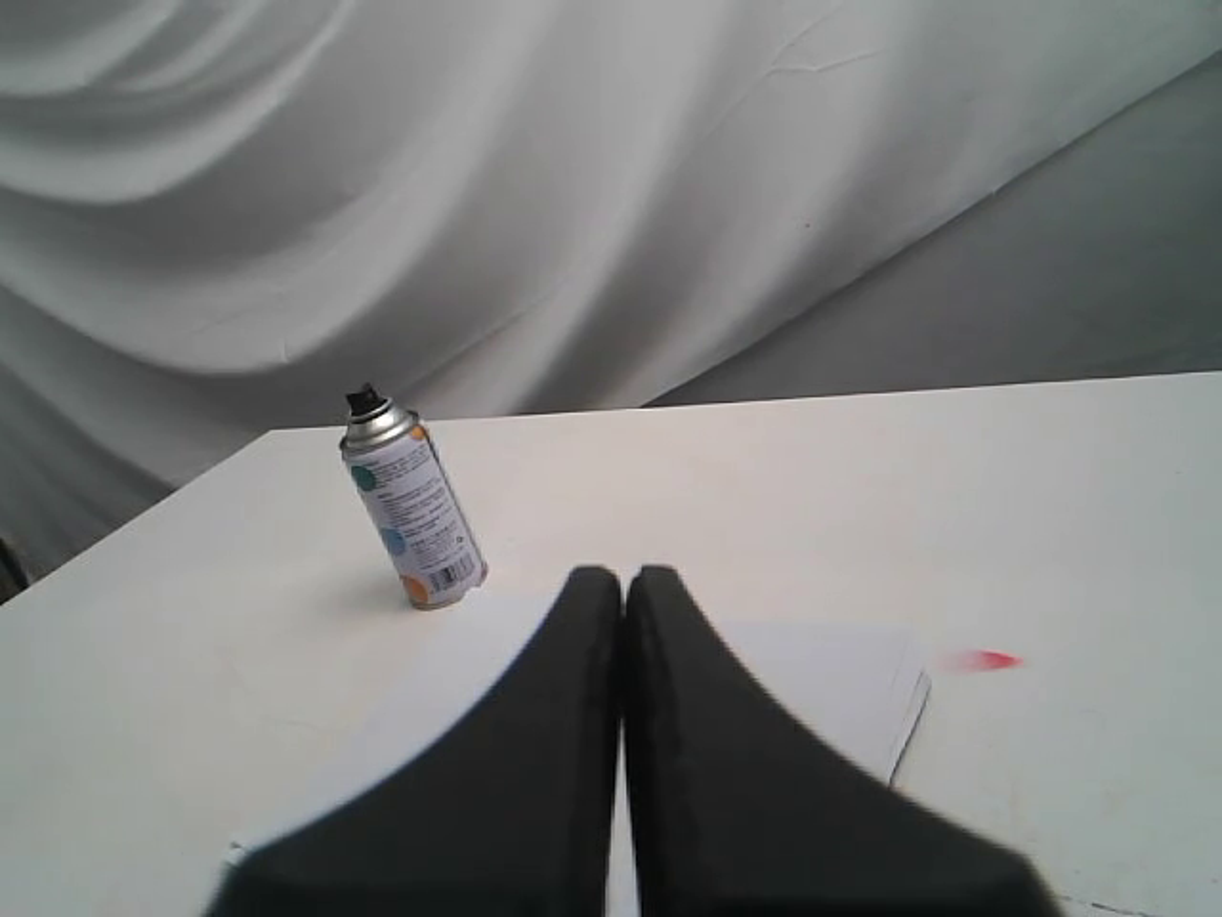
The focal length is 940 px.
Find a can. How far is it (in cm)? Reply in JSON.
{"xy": [415, 511], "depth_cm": 64.1}
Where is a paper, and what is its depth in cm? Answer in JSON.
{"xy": [839, 686], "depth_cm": 45.8}
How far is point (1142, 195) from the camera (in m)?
0.814
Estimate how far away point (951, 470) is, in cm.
60.2
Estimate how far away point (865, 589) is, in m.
0.524
